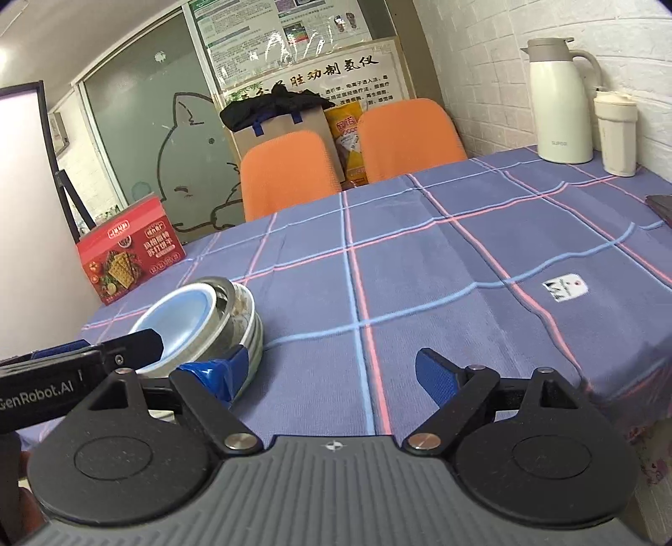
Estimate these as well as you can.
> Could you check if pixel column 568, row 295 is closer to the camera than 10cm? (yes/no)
no
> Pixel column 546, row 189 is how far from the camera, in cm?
That's 39.7cm.
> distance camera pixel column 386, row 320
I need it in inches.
The depth is 11.0in.
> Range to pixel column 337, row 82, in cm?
The depth is 129.8cm.
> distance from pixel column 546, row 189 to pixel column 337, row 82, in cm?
123.6cm
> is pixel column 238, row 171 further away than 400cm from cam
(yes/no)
no
